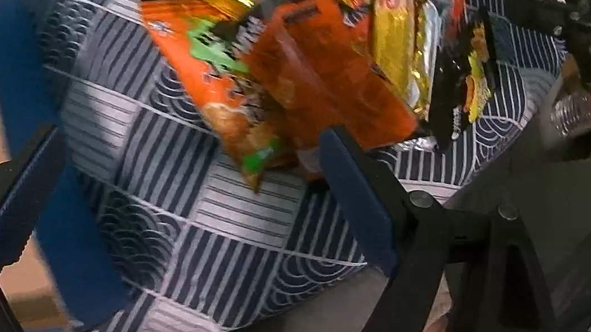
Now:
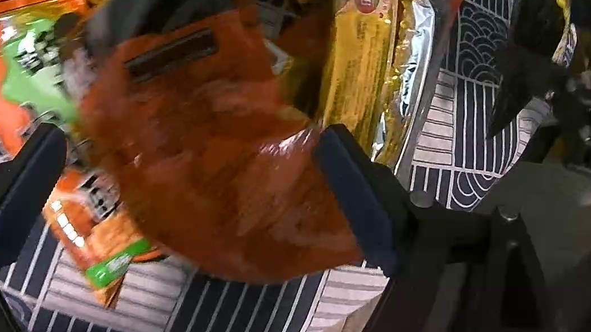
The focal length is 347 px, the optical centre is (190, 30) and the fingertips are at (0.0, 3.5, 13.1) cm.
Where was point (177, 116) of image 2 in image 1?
[304, 44]
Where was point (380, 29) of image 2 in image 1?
[402, 18]
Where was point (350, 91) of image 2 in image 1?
[389, 54]
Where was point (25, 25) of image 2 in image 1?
[197, 22]
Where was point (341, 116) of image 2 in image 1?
[386, 66]
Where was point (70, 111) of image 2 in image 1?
[234, 64]
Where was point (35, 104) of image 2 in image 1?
[212, 61]
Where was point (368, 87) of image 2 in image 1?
[400, 53]
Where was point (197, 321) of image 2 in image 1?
[307, 230]
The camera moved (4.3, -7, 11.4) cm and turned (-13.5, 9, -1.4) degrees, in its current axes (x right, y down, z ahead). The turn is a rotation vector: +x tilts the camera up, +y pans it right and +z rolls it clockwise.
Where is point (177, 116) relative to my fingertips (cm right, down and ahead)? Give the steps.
Same point in image 1: (304, 44)
Lens distortion: small
Corrected for the turn = (304, 44) rotated by (13.5, -9, 1.4) degrees = (248, -36)
Shift in y = -36 - 116 = -152 px
Pixels from centre = -36 - 30 = -66 px
Depth = (focal length · move down - pixels from centre · move ahead) / shift = (347 · (-7) - (-66) · 11.4) / (-152) = (-2429 - (-752.4)) / (-152) = -1676.6 / (-152) = 11.0 cm
Right of the camera = (x - centre x) · depth / focal length = (177 - 190) · 11.0 / 347 = -0.4 cm
Down from the camera = (y - centre y) · depth / focal length = (116 - 30) · 11.0 / 347 = 2.7 cm
Offset = (right, down, depth) - fingertips = (-0.4, 2.7, 11.0) - (0.0, 3.5, 13.1) = (-0.4, -0.8, -2.1) cm
Would the fingertips close on that exact spot? maybe
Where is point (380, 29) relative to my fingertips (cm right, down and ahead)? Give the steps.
Same point in image 1: (402, 18)
Lens distortion: significant, but it mostly cancels in the depth
Corrected for the turn = (402, 18) rotated by (13.5, -9, 1.4) degrees = (340, -58)
Shift in y = -58 - 29 = -87 px
Pixels from centre = -58 - 30 = -88 px
Depth = (focal length · move down - pixels from centre · move ahead) / shift = (347 · (-7) - (-88) · 11.4) / (-87) = (-2429 - (-1003.2)) / (-87) = -1425.8 / (-87) = 16.4 cm
Right of the camera ≈ 10.0 cm
Down from the camera ≈ -0.1 cm
Offset = (right, down, depth) - fingertips = (10.0, -0.1, 16.4) - (0.0, 3.5, 13.1) = (10.0, -3.6, 3.3) cm
Would the fingertips close on that exact spot? no
